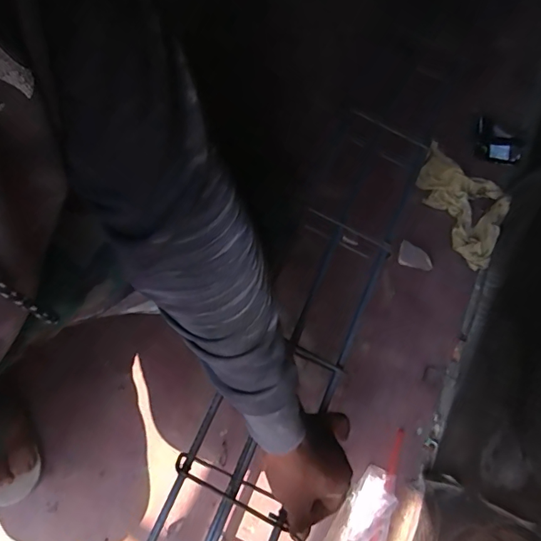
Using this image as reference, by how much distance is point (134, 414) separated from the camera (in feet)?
2.276

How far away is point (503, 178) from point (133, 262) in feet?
2.575

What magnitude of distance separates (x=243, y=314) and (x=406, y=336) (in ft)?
1.586

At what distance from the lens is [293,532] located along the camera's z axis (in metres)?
0.479

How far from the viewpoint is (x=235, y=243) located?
32.9 cm

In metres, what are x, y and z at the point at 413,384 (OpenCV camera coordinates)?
(0.241, 0.191, 0.755)

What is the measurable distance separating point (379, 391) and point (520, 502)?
273 mm

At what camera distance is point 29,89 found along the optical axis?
19.3 centimetres

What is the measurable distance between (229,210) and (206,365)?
178 mm

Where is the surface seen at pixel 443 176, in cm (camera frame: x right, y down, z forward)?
(33.4, -18.5, 83.4)

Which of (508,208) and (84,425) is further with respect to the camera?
(508,208)

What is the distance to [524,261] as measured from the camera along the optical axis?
2.452 feet

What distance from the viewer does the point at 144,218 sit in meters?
0.289

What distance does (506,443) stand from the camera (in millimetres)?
571

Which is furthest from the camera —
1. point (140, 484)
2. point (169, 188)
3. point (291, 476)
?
point (140, 484)

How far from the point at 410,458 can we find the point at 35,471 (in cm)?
58.3

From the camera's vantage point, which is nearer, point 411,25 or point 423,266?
point 423,266

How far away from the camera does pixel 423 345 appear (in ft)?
2.499

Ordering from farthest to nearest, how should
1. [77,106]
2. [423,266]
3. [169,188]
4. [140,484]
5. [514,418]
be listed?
[423,266], [140,484], [514,418], [169,188], [77,106]

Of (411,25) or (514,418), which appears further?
(411,25)

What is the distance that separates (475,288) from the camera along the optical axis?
806 mm

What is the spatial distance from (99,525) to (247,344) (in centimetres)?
47.7

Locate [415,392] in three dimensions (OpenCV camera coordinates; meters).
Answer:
(0.241, 0.203, 0.749)
